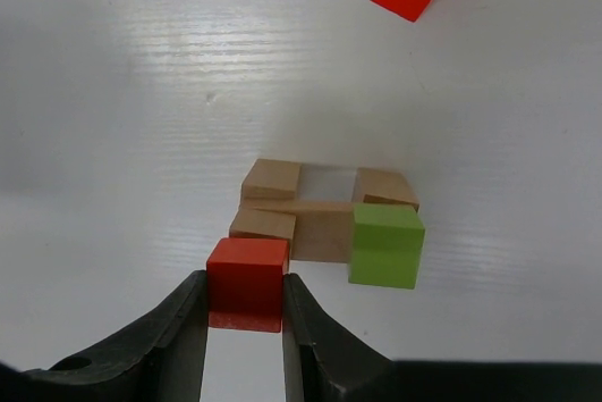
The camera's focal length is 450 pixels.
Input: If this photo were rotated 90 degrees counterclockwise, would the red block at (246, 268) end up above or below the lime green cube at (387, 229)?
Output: below
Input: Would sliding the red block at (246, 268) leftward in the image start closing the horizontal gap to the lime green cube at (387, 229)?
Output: no
